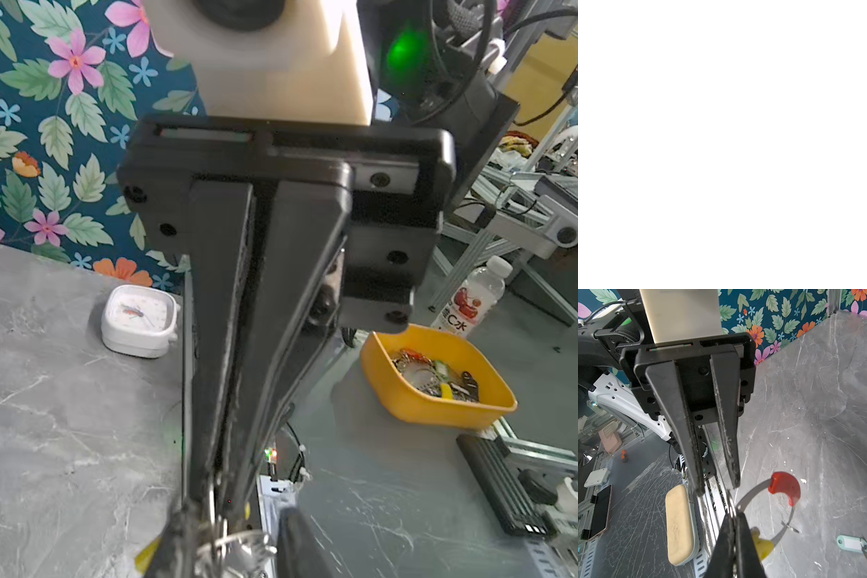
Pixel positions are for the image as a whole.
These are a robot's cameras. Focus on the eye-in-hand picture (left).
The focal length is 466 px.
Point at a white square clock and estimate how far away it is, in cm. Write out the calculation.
Pixel: (139, 322)
Opposite edges: (101, 314), (177, 329)
Apparent size = sqrt((177 - 101)^2 + (329 - 314)^2) = 77 px
Actual size: about 9.6 cm
Depth = focal length * actual size / apparent size = 466 * 9.6 / 77 = 58.1 cm
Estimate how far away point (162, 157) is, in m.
0.148
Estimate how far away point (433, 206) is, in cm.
14.8
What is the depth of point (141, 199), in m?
0.156
